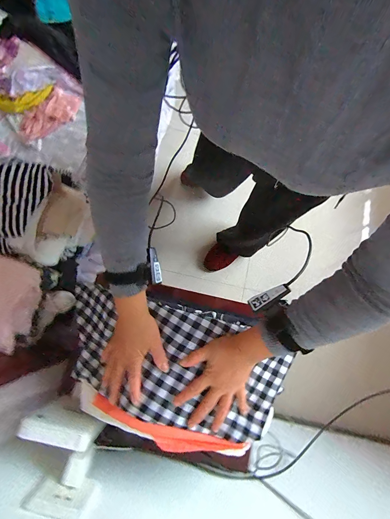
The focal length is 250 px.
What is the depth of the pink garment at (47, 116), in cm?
85.3
